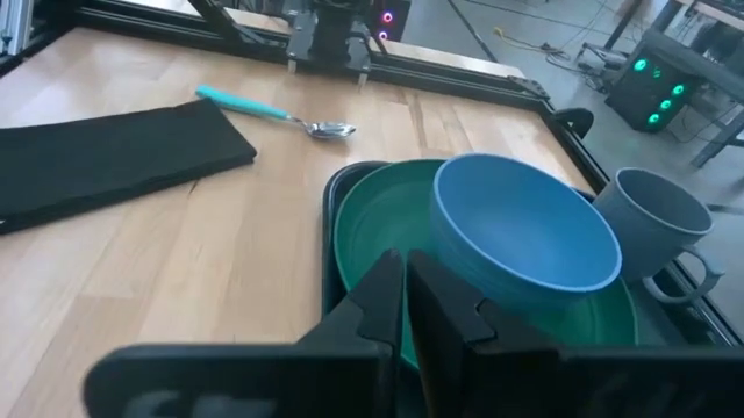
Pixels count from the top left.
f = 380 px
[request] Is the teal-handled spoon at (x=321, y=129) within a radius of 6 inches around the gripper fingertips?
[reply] no
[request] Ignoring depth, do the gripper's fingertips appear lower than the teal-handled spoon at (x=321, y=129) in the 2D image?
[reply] yes
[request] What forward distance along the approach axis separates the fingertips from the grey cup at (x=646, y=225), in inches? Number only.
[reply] 7.9
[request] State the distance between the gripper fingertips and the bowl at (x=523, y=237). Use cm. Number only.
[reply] 27.9
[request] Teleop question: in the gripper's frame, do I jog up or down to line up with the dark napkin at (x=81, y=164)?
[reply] down
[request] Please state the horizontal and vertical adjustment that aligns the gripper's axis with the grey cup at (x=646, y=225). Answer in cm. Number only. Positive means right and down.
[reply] (+22.3, +7.1)
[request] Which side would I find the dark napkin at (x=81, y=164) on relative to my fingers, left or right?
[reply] left
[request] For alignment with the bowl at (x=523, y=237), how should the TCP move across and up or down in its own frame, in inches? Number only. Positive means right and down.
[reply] (+5.1, +3.7)
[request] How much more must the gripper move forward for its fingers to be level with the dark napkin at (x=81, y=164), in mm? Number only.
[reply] 219
